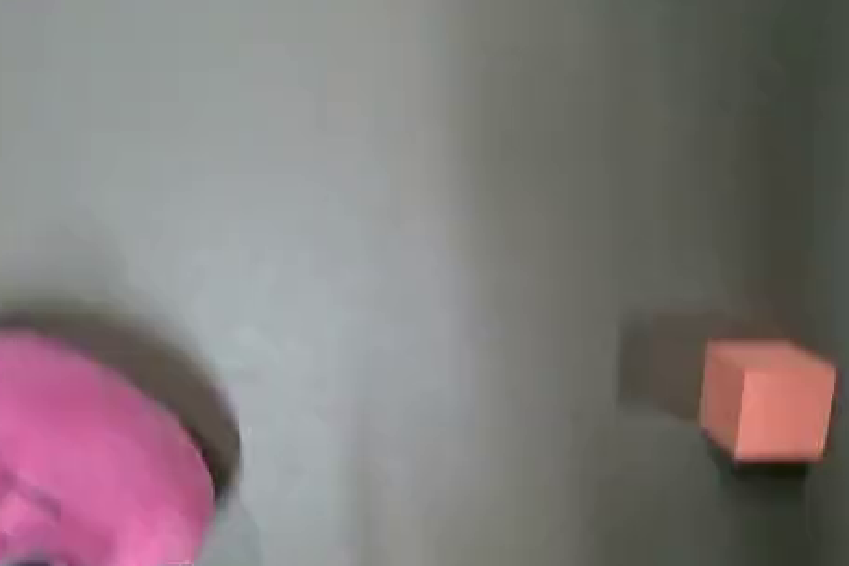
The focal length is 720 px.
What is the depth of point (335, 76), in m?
0.451
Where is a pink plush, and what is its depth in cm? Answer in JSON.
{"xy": [30, 487], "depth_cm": 37.7}
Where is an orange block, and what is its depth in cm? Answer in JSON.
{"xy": [766, 400], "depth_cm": 45.6}
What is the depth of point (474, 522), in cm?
54.3
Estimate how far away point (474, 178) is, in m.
0.472
